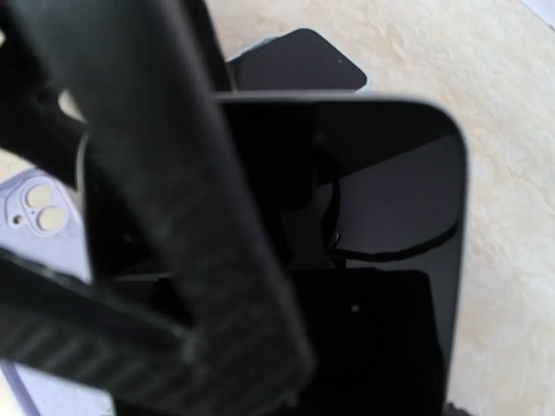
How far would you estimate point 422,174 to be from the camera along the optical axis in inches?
2.94

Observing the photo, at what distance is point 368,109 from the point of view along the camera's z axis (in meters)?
0.07

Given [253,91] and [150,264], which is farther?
[253,91]

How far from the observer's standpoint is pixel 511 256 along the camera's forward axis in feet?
0.91

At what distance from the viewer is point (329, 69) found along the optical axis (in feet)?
1.00

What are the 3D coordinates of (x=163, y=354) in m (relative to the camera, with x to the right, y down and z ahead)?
(-0.013, 0.017, 0.050)

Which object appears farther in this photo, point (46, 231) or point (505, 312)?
point (505, 312)

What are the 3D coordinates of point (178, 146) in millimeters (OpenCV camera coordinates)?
(-7, -5, 34)

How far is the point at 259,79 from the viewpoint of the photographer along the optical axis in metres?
0.29

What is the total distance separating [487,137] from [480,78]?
0.07 m

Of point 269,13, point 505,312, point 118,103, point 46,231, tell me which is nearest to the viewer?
point 118,103

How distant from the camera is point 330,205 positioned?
3.03 inches

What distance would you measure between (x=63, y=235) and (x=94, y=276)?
0.18 metres

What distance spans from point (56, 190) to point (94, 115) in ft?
0.79

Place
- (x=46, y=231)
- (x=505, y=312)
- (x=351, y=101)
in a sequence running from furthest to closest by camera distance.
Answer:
(x=505, y=312) > (x=46, y=231) > (x=351, y=101)

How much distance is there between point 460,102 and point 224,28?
195 millimetres

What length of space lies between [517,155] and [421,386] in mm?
298

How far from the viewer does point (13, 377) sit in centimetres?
19.6

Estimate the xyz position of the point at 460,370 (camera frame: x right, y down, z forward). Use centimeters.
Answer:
(10.9, 9.4, 23.7)

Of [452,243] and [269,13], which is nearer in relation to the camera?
[452,243]

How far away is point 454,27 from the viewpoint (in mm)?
378

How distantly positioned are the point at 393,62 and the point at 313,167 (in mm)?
300

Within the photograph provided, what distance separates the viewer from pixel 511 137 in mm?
326
